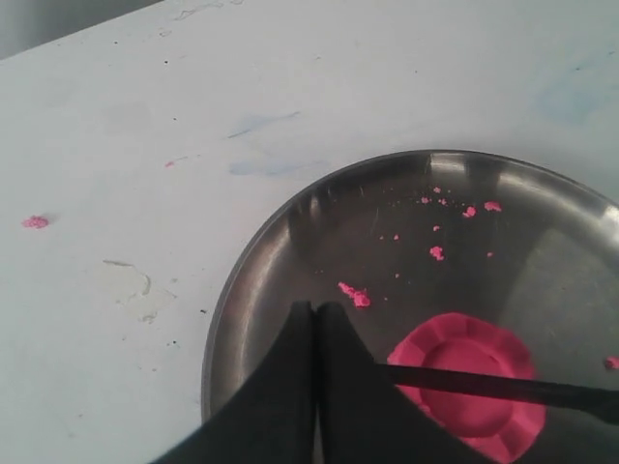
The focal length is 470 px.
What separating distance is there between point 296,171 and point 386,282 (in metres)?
0.094

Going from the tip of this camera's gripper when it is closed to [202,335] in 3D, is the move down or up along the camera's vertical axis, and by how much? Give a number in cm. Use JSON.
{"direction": "down", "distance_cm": 3.2}

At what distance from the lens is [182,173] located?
0.993ft

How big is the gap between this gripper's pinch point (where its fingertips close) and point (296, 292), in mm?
132

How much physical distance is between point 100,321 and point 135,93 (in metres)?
0.172

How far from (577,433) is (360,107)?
229 millimetres

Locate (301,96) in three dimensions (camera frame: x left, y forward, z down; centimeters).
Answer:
(0.5, 34.7, -8.3)

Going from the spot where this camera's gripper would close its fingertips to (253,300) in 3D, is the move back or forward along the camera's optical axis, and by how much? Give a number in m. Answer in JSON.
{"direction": "forward", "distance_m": 0.126}

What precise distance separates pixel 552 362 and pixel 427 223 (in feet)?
0.308

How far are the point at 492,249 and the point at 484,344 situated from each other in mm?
79

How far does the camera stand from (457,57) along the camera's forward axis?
374mm

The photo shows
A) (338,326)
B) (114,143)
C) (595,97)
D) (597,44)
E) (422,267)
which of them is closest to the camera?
(338,326)

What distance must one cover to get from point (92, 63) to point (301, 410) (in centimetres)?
35.9

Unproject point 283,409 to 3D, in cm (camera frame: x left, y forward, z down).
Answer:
(0.4, 7.2, 3.0)

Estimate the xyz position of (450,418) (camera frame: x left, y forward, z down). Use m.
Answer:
(-0.057, 0.193, 0.083)

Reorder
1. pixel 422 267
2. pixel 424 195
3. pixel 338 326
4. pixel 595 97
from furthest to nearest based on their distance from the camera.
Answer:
1. pixel 595 97
2. pixel 424 195
3. pixel 422 267
4. pixel 338 326

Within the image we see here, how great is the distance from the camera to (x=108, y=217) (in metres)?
0.282

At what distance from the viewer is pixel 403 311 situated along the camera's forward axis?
0.813 feet

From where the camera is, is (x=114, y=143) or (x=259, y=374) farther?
(x=114, y=143)

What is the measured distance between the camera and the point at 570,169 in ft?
1.017

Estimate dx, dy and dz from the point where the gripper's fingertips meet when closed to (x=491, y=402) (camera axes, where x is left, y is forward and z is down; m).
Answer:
(-0.073, 0.077, 0.047)

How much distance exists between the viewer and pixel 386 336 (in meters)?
0.240

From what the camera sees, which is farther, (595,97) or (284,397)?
(595,97)

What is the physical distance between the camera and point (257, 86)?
1.155ft

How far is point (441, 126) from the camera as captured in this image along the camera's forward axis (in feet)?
1.084

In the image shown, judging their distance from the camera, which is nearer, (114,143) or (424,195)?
(424,195)

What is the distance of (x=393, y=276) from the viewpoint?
0.259 meters
